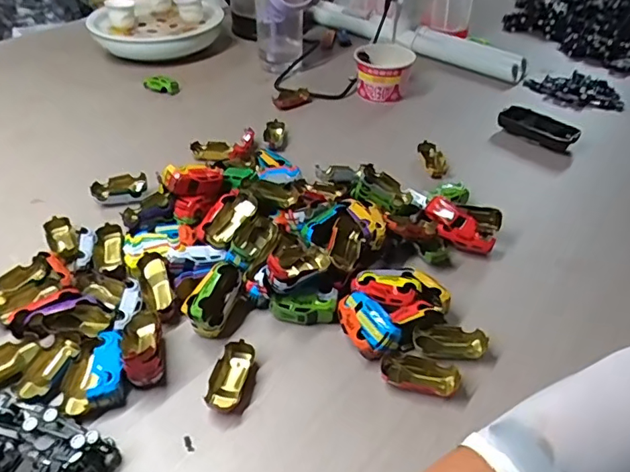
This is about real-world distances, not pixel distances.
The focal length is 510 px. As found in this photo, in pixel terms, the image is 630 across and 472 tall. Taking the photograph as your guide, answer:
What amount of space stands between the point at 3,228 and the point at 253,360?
349 mm

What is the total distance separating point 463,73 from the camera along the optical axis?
0.805m

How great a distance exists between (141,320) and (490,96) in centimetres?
58.1

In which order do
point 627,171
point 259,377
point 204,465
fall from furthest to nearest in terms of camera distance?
point 627,171, point 259,377, point 204,465

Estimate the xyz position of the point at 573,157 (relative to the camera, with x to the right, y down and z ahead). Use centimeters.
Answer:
(33.0, -10.0, 65.5)

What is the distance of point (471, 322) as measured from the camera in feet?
1.581

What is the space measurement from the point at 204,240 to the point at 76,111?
0.457 meters

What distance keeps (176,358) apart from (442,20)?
0.829 meters

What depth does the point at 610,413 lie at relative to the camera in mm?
316

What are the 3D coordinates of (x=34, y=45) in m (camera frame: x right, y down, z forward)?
(-0.489, -0.333, 0.897)

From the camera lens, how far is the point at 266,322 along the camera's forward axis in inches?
19.29

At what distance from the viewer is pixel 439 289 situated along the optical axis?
487 mm

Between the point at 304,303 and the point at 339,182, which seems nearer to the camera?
the point at 304,303

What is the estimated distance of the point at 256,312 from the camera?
0.499m

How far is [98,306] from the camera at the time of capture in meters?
0.476

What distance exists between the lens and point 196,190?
1.839 ft

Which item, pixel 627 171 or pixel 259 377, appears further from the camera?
pixel 627 171

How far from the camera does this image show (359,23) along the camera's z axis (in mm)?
938

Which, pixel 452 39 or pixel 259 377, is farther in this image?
pixel 452 39

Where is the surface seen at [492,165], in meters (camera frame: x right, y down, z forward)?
(0.241, -0.095, 0.697)

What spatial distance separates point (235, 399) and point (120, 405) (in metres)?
0.096

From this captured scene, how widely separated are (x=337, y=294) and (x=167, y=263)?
0.169 m

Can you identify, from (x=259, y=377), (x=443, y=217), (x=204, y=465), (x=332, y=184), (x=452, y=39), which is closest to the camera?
(x=204, y=465)
